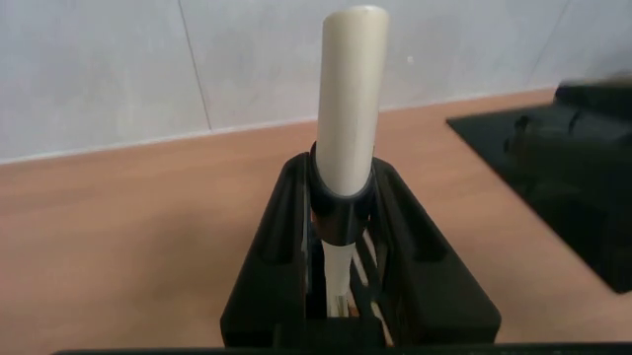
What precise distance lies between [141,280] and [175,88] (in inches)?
13.99

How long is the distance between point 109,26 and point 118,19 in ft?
0.061

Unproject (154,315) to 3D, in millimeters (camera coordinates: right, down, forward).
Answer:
(-193, 160, 377)

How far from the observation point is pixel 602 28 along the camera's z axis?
75.3 centimetres

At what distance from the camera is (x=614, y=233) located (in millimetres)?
518

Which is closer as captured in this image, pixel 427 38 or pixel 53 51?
pixel 53 51

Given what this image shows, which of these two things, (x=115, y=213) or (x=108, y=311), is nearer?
(x=108, y=311)

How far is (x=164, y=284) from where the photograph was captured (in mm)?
405

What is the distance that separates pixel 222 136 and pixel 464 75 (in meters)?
0.567

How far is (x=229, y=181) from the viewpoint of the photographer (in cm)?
54.0

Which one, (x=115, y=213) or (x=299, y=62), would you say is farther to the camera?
(x=299, y=62)

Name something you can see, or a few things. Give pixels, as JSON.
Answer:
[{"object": "utensil", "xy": [349, 100]}]

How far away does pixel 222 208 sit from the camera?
0.498m

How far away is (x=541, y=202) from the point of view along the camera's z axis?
1.808 ft

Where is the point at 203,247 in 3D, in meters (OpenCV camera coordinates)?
(-0.157, 0.093, 0.447)

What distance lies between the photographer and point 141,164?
0.556 meters

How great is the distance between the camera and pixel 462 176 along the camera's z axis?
58.7cm

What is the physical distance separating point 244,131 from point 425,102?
0.434 m
